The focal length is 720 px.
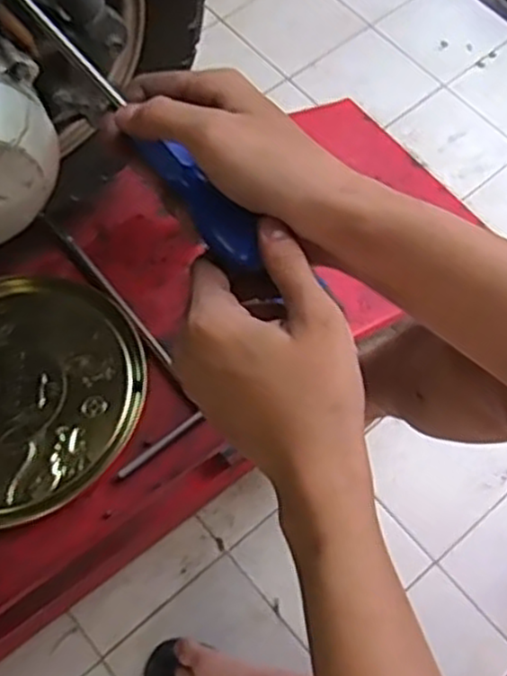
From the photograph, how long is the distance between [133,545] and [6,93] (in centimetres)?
63.4

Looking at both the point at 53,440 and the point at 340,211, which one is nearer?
the point at 340,211

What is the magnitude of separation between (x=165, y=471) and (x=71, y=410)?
11.7 centimetres

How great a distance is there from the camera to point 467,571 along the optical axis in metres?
0.908

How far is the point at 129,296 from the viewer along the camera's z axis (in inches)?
31.69

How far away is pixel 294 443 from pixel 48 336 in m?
0.511

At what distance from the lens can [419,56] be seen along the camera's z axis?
51.89 inches

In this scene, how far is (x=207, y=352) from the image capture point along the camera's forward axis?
33.1 cm

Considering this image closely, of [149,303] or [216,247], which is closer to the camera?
[216,247]

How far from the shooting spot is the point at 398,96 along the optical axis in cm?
127.2

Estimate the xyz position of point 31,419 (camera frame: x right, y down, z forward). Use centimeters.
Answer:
(-20.8, 8.2, 73.7)

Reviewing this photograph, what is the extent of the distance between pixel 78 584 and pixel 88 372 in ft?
1.134

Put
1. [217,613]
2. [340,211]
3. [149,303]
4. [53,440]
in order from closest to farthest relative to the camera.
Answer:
[340,211], [53,440], [149,303], [217,613]

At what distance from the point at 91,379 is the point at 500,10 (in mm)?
1121

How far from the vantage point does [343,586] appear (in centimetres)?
29.8

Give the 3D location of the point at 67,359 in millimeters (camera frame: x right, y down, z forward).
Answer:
(-179, 25, 760)

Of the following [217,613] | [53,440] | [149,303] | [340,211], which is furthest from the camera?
[217,613]

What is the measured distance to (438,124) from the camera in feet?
4.066

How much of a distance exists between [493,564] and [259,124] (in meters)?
0.767

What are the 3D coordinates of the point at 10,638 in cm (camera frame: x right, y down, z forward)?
(-28.6, 36.6, 90.6)

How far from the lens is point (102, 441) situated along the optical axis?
2.359 feet

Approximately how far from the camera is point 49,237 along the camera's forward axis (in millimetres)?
838
